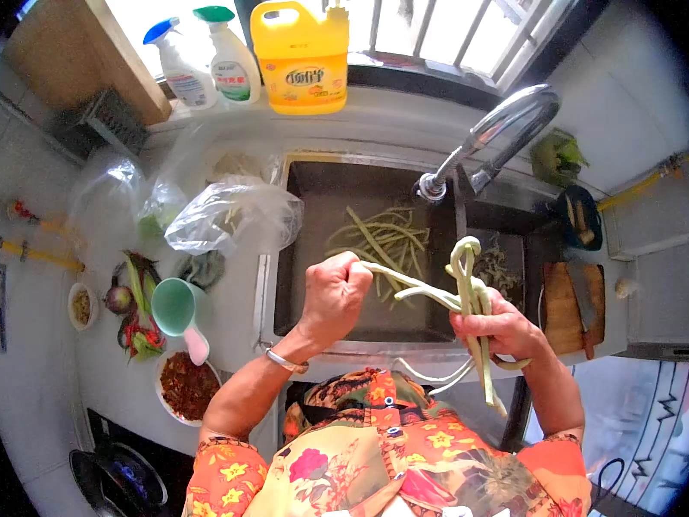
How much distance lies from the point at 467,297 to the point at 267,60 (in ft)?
1.384

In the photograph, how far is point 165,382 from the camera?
1.397 ft

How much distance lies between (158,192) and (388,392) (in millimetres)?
545

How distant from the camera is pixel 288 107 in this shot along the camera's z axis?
0.428 meters

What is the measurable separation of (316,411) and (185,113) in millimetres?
664

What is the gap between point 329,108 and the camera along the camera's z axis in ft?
1.430

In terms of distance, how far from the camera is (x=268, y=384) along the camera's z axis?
0.265 meters

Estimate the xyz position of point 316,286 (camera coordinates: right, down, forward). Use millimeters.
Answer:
(-29, 29, 274)

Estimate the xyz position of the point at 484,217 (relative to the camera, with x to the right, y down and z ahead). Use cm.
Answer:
(38.9, -11.7, 66.5)

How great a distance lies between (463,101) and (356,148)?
275 mm

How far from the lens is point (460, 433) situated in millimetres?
216

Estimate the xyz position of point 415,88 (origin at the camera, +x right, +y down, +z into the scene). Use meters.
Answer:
(0.158, -0.374, 0.485)

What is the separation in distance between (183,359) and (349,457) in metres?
0.402

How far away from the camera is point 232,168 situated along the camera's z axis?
497 millimetres

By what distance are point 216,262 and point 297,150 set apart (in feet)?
0.945

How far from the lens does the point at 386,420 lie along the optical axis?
273 mm

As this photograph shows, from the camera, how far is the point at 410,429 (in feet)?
0.796

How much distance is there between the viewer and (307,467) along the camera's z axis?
0.185m
